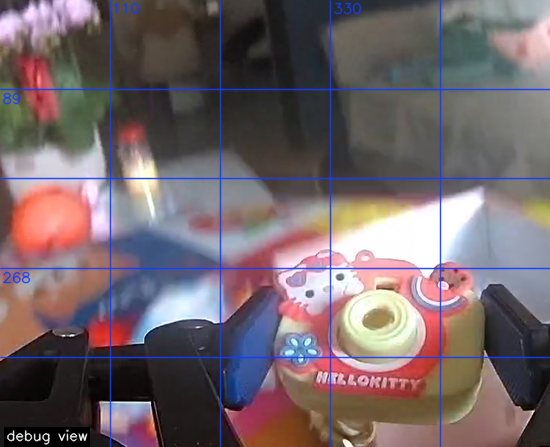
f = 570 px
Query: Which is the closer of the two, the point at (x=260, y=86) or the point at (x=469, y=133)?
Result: the point at (x=469, y=133)
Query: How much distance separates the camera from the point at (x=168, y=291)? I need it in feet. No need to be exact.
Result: 2 feet
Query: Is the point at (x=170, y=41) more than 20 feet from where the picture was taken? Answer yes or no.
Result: no
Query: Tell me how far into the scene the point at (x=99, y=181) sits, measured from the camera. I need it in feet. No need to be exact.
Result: 4 feet
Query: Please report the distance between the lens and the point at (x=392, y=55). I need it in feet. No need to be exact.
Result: 7 feet
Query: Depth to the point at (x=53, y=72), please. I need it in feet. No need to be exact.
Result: 4 feet
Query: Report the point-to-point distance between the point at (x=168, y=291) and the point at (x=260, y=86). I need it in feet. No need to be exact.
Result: 12 feet
